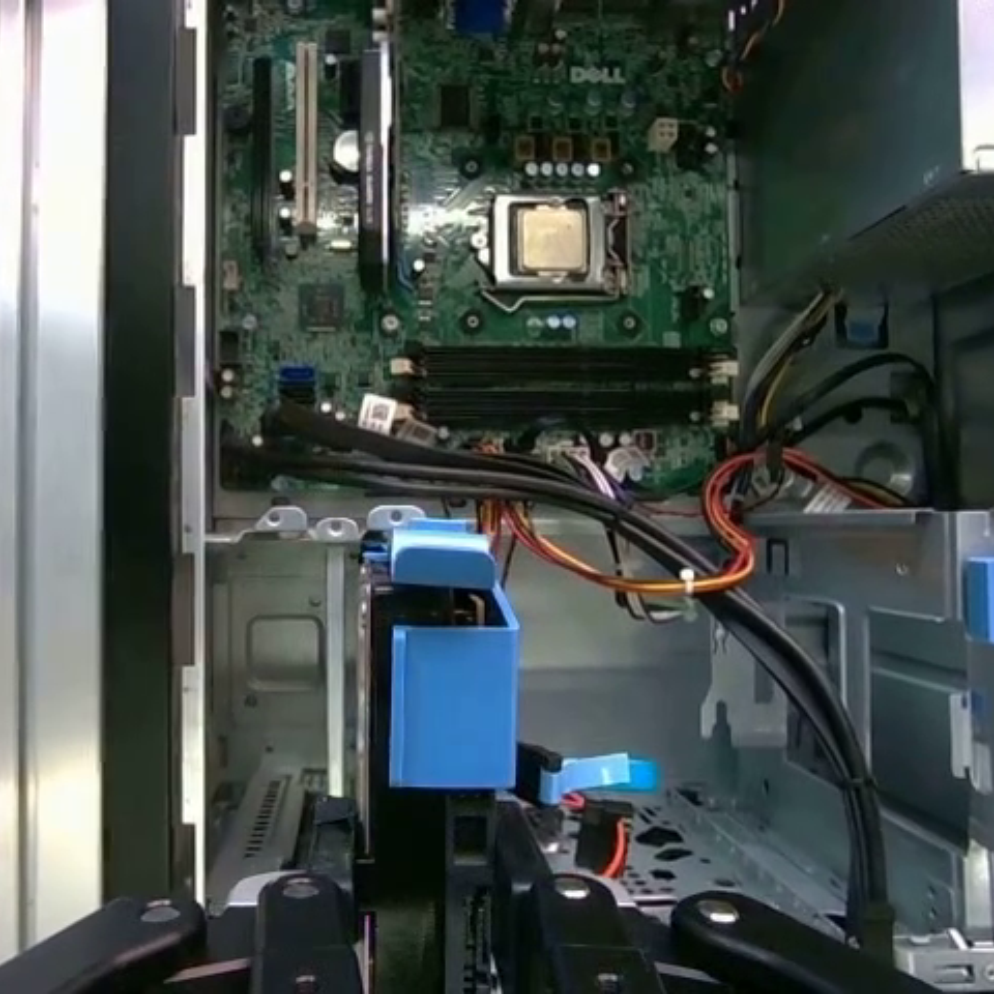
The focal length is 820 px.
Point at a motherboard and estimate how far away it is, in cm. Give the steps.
Pixel: (473, 212)
Edges: (220, 245), (729, 245)
Size in pixels = 729 - 220 = 509 px
Actual size: about 24.3 cm
Distance = focal length * actual size / size in pixels = 820 * 24.3 / 509 = 39.1 cm
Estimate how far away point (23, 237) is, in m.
0.399
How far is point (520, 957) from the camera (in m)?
0.110
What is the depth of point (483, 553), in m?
0.128
